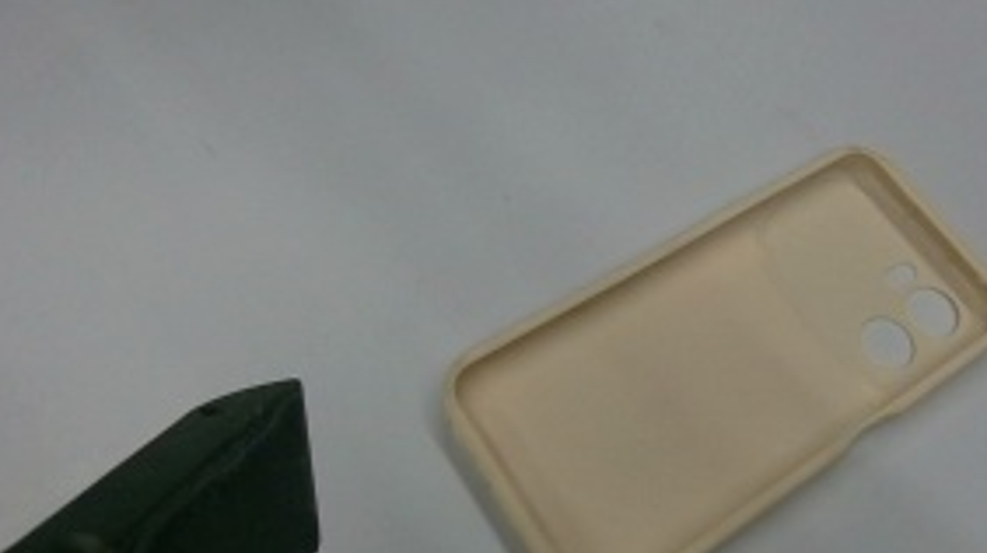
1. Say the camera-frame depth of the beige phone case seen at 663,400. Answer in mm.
220mm
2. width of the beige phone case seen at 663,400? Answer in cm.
8.1cm
